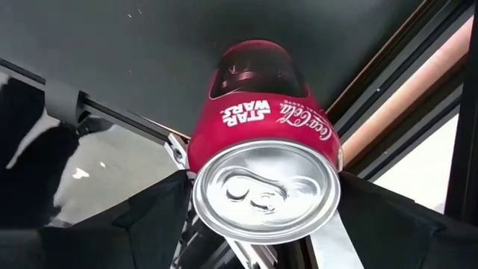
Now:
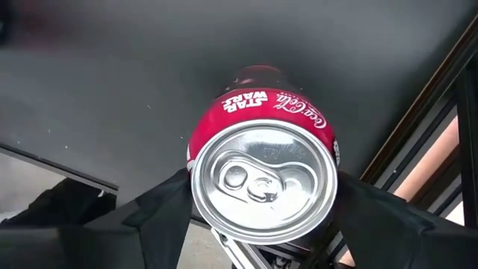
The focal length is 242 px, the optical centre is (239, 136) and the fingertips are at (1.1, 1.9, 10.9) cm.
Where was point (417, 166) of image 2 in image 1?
[407, 83]
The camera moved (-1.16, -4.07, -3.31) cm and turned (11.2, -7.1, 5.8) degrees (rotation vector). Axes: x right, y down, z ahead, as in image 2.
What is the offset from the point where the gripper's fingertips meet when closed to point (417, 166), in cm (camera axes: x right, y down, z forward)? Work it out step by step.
Same point in image 1: (407, 83)
Lens distortion: small
Without the rotation = (407, 83) rotated by (-11.2, 7.1, -5.8) degrees = (445, 109)
Shift in y = 109 - 166 = -57 px
Pixels from centre = 109 - 136 = -27 px
Depth = (focal length * move down - pixels from centre * move ahead) / shift = (242 * (-4.07) - (-27) * (-3.31)) / (-57) = (-984.94 - 89.37) / (-57) = -1074.31 / (-57) = 18.8 cm
Right of the camera: about 14.0 cm
Down from the camera: about 2.3 cm
Offset = (right, down, depth) - fingertips = (14.0, 2.3, 18.8) - (1.1, 1.9, 10.9) = (12.9, 0.4, 7.9) cm
Between the fingers? no
